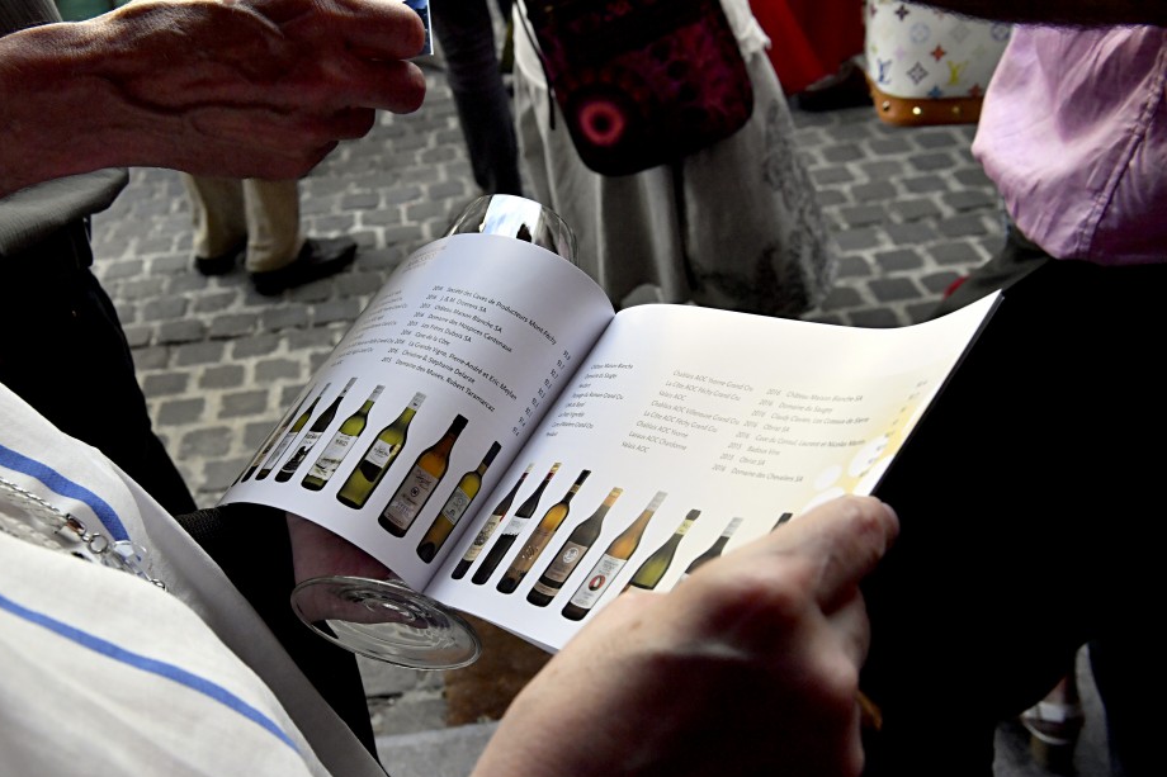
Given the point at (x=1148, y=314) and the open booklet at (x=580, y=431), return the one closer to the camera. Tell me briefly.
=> the open booklet at (x=580, y=431)
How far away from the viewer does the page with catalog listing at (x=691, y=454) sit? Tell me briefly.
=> 73.1cm, roughly.
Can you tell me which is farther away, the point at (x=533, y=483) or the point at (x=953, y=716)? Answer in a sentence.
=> That's the point at (x=953, y=716).
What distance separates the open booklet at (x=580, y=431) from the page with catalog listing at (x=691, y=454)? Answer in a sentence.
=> I get 6.4cm.
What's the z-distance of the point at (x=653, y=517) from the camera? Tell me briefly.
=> Estimated at 71.6cm.
